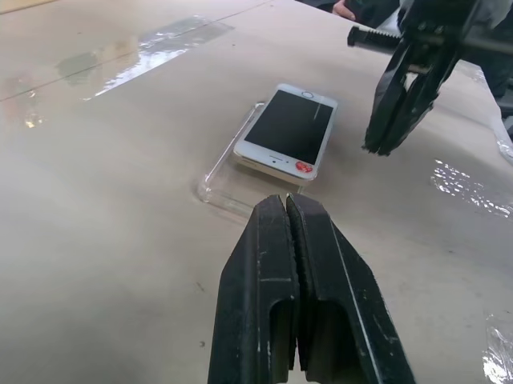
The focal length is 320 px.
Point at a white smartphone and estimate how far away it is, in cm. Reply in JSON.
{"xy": [282, 144], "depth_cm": 22.1}
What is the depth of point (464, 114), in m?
0.379
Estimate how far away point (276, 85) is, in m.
0.310
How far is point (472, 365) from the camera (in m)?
0.148
